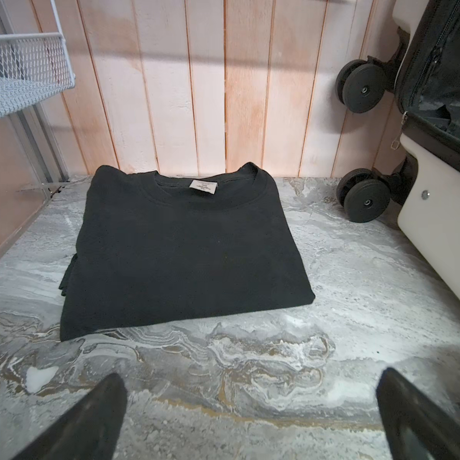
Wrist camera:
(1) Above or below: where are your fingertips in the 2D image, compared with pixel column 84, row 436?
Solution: above
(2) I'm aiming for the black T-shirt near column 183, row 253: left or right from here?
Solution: left
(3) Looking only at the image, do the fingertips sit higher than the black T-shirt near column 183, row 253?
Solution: no
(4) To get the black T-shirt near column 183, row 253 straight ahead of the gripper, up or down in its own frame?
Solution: down
